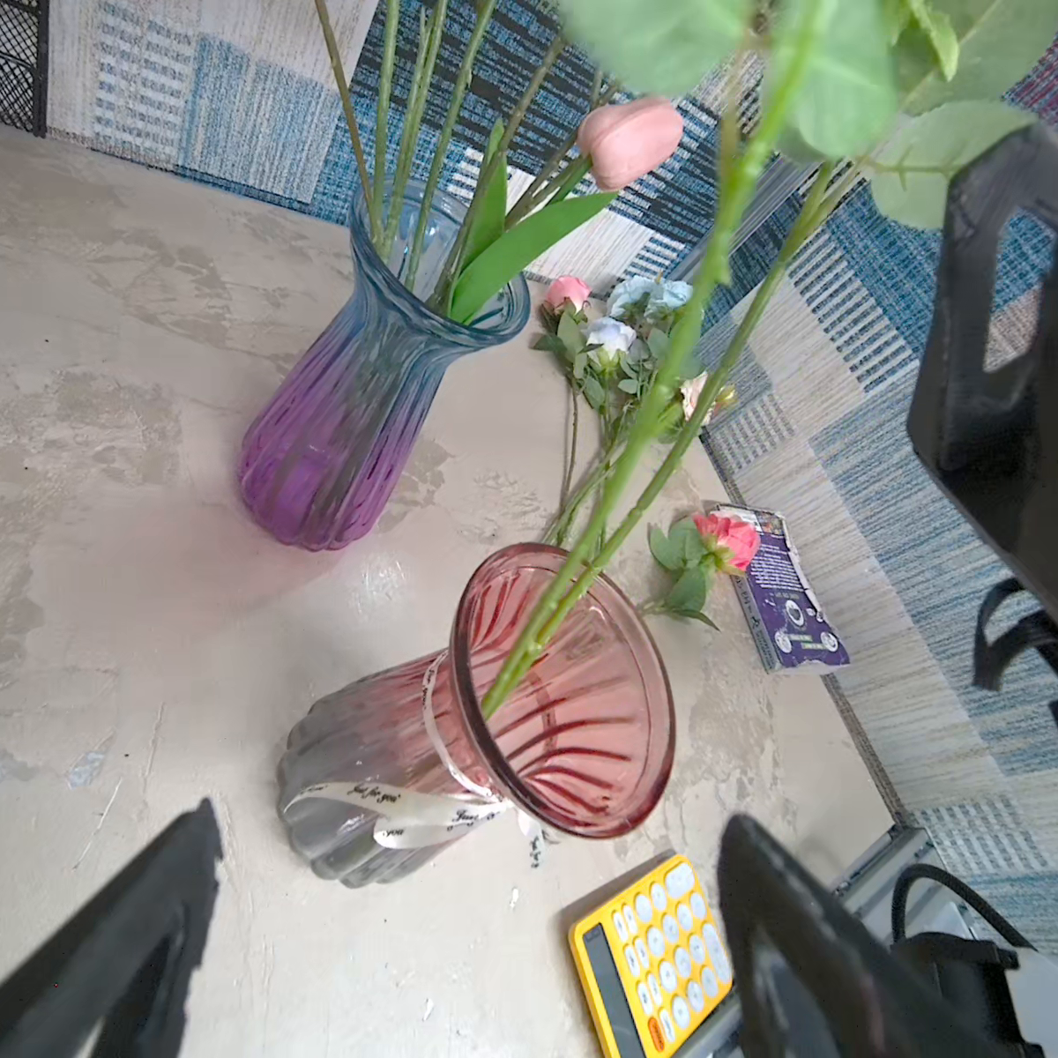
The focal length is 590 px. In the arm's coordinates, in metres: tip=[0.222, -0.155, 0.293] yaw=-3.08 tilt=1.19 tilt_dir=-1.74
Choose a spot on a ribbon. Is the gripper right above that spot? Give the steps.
Ribbon: at (389, 805)
Going straight down, the gripper lands at: (169, 954)
Offset right in the picture ≈ 0.049 m
Offset up in the picture ≈ 0.041 m
Picture right, in the arm's axes = (cos(yaw), sin(yaw)) = (cos(-3.08), sin(-3.08)) = (-0.998, -0.062)
Picture up, in the arm's axes = (-sin(yaw), cos(yaw)) = (0.062, -0.998)
Move = offset right × picture right + offset up × picture up = 0.049 × (-0.998, -0.062) + 0.041 × (0.062, -0.998) = (-0.046, -0.044) m
Goal = tip + move = (0.222, -0.155) + (-0.046, -0.044) = (0.176, -0.199) m
Distance to move = √((-0.046)² + (-0.044)²) = 0.064 m
Lined up (within 0.02 m)? 0.064 ≥ 0.02, so no
